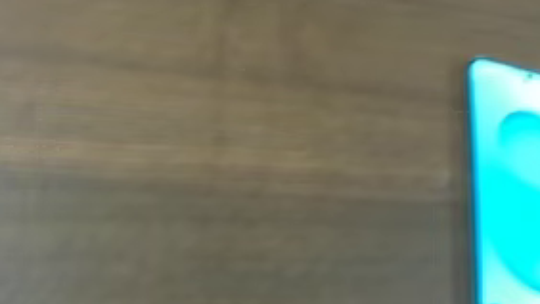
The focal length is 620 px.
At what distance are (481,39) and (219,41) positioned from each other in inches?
5.76

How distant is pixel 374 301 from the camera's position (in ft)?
0.820

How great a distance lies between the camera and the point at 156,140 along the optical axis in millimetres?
257

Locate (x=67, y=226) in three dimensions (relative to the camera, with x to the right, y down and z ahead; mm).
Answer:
(-74, 28, 233)

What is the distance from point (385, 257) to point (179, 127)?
0.103 m

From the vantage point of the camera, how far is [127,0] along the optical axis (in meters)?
0.284

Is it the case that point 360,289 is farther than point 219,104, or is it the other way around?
point 219,104

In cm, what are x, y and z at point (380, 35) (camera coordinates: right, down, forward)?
(5.6, -5.9, 31.5)

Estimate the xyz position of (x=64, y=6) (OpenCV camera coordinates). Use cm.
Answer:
(-8.8, -6.2, 27.4)

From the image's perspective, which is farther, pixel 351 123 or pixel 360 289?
pixel 351 123

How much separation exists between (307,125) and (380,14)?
8.3 centimetres

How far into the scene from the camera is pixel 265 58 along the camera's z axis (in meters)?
0.290

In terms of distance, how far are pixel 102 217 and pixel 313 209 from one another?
8.5cm

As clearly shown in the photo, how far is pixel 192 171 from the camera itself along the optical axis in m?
0.255

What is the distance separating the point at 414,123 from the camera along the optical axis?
29.6cm

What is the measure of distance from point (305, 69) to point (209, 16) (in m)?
0.051

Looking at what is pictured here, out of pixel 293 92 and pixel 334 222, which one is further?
pixel 293 92

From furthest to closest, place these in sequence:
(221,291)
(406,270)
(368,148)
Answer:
(368,148), (406,270), (221,291)

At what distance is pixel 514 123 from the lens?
30.2 centimetres

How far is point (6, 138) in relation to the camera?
0.242 metres

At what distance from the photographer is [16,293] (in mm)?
218

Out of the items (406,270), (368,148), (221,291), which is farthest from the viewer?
(368,148)

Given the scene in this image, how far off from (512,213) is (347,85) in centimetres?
9.7
